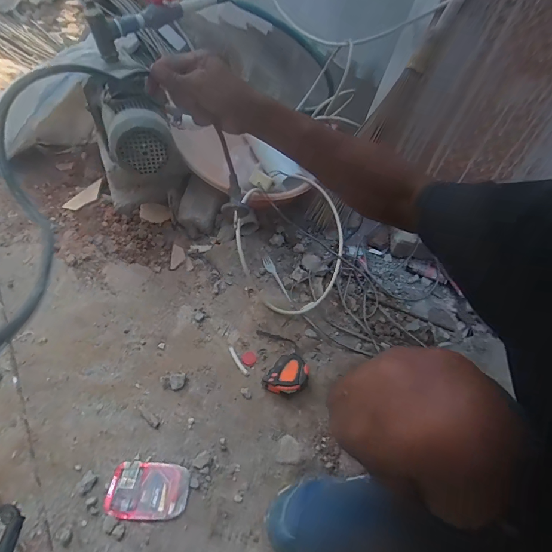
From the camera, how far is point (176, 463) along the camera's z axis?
605 mm

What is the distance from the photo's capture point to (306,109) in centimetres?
135.4

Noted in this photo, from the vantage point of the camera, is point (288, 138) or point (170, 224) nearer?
point (288, 138)

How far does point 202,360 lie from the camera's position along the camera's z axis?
736 mm

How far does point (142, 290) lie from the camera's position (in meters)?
0.824

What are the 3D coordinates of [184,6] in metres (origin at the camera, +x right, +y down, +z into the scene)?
(-0.224, -0.665, 0.850)

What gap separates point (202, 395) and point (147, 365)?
0.136 m

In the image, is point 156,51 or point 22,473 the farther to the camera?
point 156,51

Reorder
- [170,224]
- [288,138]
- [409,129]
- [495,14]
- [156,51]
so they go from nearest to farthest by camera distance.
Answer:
[288,138], [495,14], [409,129], [170,224], [156,51]

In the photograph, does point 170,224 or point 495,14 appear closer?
point 495,14

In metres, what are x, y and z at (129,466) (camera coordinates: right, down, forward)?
(-0.253, 0.328, 0.595)

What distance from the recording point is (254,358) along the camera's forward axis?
29.40 inches

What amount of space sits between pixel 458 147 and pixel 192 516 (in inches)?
36.93

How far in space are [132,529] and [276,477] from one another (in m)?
0.238

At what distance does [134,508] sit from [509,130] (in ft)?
3.352

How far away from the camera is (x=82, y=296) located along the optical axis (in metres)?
0.780

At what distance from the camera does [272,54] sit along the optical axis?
4.602ft

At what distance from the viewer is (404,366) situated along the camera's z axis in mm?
248

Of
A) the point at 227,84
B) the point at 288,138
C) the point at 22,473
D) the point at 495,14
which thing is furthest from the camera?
the point at 495,14

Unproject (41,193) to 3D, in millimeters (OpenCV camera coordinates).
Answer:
(-687, -240, 1010)

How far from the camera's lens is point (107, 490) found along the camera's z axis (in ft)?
1.868

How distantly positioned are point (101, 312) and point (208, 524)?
474 mm

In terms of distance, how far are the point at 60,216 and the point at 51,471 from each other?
65.8 centimetres
